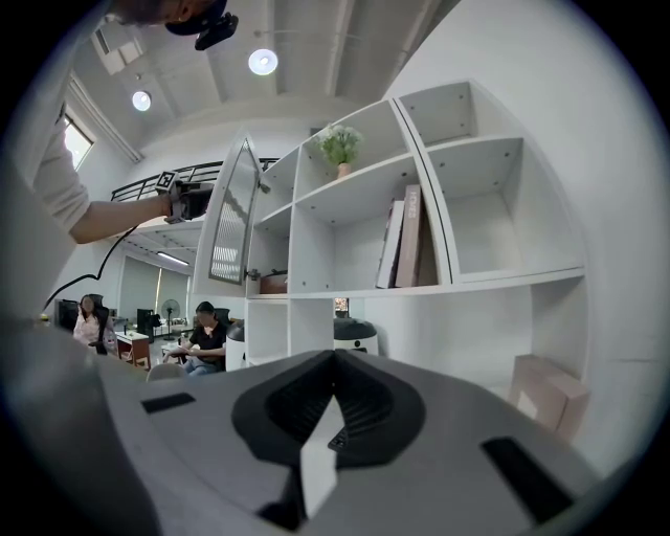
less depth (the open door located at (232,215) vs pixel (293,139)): open door located at (232,215)
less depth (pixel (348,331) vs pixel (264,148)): pixel (348,331)
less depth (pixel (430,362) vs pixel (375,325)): pixel (430,362)
